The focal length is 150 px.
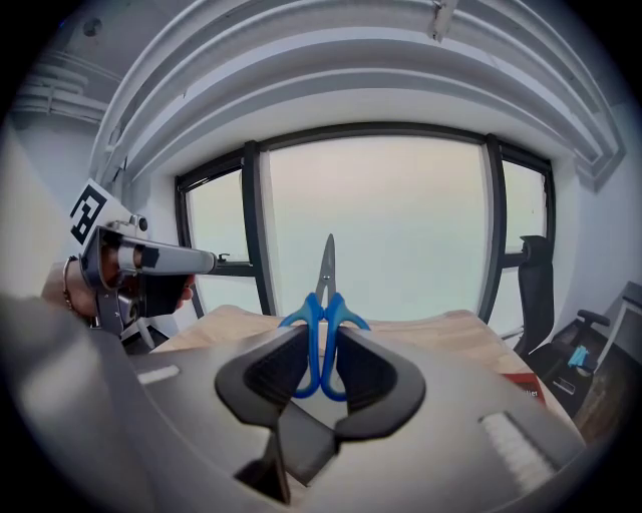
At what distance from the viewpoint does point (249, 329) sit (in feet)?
1.994

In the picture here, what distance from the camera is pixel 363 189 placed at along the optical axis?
0.868m

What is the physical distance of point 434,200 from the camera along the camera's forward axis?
79.3cm

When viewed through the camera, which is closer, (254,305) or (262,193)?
(262,193)

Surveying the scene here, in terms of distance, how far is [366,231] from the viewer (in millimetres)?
915

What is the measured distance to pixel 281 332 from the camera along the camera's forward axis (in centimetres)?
9.1

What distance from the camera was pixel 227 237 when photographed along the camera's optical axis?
1.113 metres

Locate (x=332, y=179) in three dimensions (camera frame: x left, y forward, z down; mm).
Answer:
(-61, 890, -464)

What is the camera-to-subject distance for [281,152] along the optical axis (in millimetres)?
907

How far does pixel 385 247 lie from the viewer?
0.911m

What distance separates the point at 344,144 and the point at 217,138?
809 millimetres

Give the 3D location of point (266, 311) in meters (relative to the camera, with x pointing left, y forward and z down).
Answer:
(0.421, 1.050, 0.428)

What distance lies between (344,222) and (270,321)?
69.8cm

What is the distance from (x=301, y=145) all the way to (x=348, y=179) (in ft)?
1.309

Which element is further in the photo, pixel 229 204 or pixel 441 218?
pixel 229 204

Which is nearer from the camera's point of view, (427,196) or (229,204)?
(427,196)

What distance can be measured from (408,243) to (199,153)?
1.590 m
